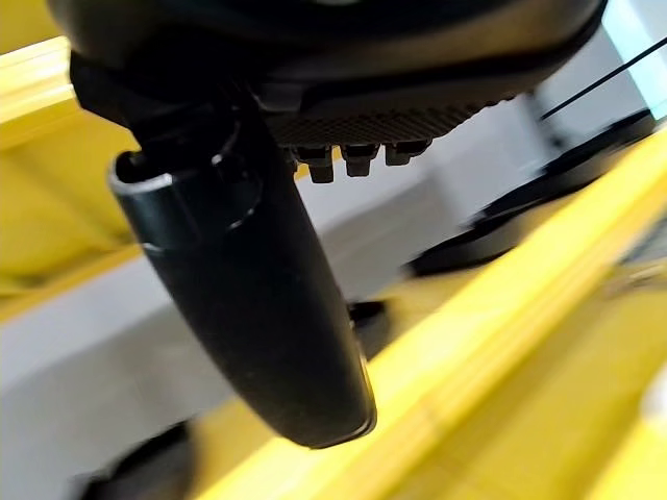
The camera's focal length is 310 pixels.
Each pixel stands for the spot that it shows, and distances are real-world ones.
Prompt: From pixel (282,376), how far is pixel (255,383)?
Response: 0.007 m

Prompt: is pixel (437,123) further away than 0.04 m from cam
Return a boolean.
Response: true

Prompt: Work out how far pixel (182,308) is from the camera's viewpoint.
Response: 0.062 m

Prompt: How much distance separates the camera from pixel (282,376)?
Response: 0.073 m

